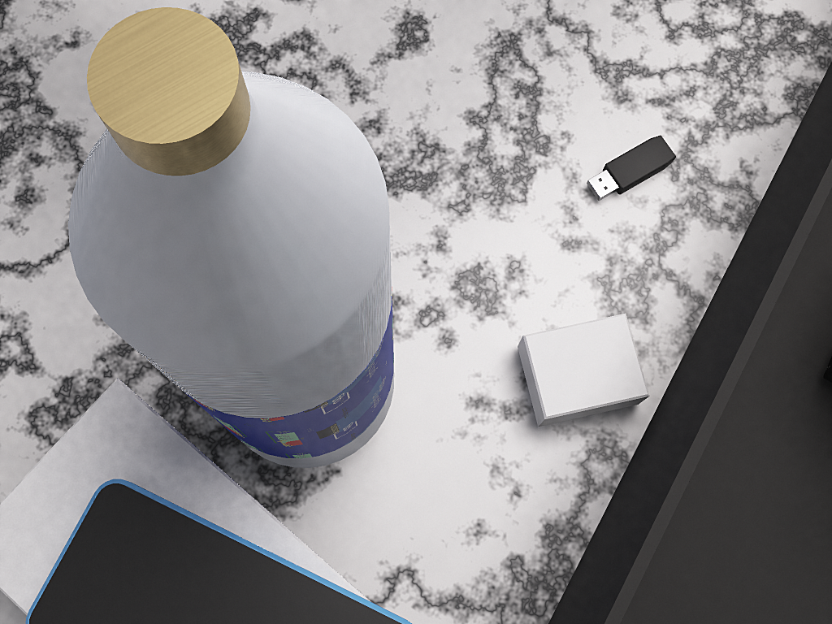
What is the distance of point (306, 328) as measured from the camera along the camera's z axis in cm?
25.6

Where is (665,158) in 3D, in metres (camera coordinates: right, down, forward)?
(0.132, -0.081, 0.520)

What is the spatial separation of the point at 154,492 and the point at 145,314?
0.621 feet

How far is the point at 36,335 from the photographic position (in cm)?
49.9

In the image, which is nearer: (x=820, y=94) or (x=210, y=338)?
(x=210, y=338)

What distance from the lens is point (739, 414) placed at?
49.1 centimetres

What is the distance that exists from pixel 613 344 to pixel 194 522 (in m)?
0.21

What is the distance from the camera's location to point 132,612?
39.6cm

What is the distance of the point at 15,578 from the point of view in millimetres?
407

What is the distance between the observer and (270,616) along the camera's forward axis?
15.62 inches

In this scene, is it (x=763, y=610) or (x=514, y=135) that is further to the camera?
(x=514, y=135)

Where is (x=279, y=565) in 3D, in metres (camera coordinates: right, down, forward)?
(-0.056, 0.103, 0.402)

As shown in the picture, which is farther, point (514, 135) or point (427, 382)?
point (514, 135)

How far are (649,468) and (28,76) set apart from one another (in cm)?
38.5

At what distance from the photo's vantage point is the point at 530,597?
469 mm

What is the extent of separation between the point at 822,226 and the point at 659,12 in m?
0.15

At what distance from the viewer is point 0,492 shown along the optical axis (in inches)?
18.83
